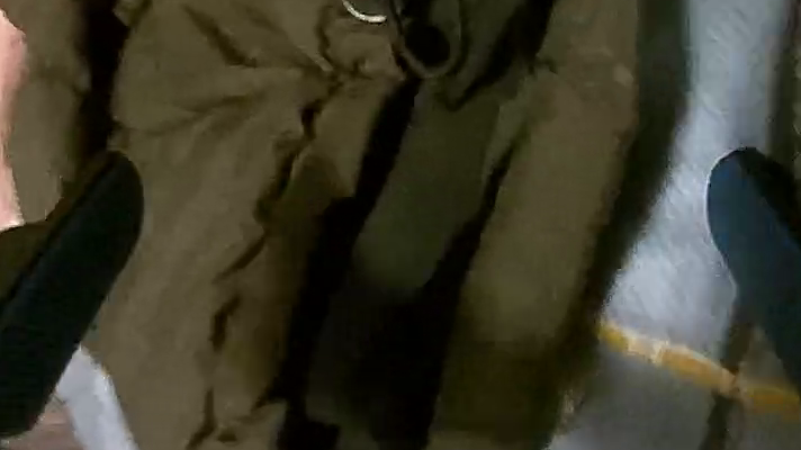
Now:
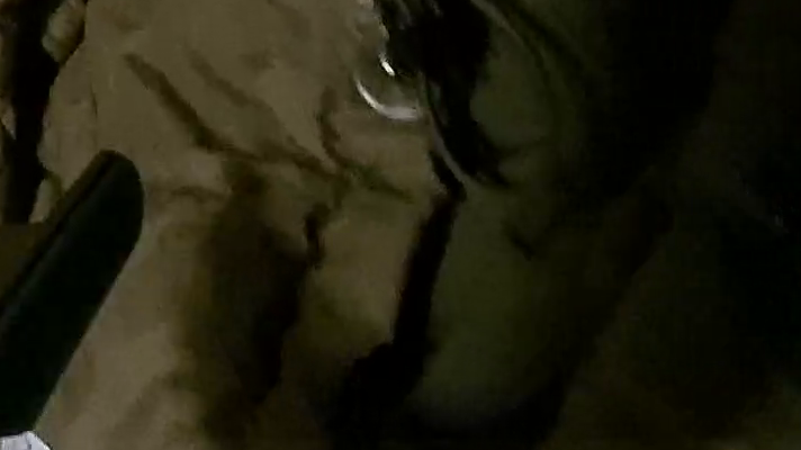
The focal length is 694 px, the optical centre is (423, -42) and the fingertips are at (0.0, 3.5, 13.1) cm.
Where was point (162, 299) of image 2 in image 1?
[196, 185]
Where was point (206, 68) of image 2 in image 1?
[239, 4]
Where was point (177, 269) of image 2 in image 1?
[209, 160]
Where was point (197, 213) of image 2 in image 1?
[228, 115]
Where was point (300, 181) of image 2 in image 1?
[302, 82]
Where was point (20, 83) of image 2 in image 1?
[95, 48]
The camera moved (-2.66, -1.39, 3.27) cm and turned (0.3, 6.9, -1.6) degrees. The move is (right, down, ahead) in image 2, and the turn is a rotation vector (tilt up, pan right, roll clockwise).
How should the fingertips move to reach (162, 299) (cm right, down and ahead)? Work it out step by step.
Same point in image 1: (196, 185)
Lens distortion: too large to triangulate
Estimated depth ≈ 14.4 cm
Right of the camera ≈ -6.3 cm
Down from the camera ≈ 8.2 cm
From the fingertips = (right, down, depth) - fingertips = (-6.3, 8.2, 14.4) - (0.0, 3.5, 13.1) = (-6.3, 4.7, 1.3) cm
Between the fingers? no
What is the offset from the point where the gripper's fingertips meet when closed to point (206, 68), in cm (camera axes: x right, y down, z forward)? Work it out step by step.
Same point in image 1: (239, 4)
Lens distortion: small
Without the rotation = (239, 4) rotated by (-0.3, -6.9, 1.6) degrees = (145, 3)
Parallax in y = 3 - 68 = -65 px
Pixels from centre = 3 - (-42) = 45 px
Depth = (focal length · move down - pixels from centre · move ahead) / parallax = (694 · (-1.39) - 45 · 3.27) / (-65) = (-964.66 - 147.15) / (-65) = -1111.81 / (-65) = 17.1 cm
Right of the camera ≈ -5.6 cm
Down from the camera ≈ 2.8 cm
From the fingertips = (right, down, depth) - fingertips = (-5.6, 2.8, 17.1) - (0.0, 3.5, 13.1) = (-5.6, -0.7, 4.0) cm
Between the fingers? no
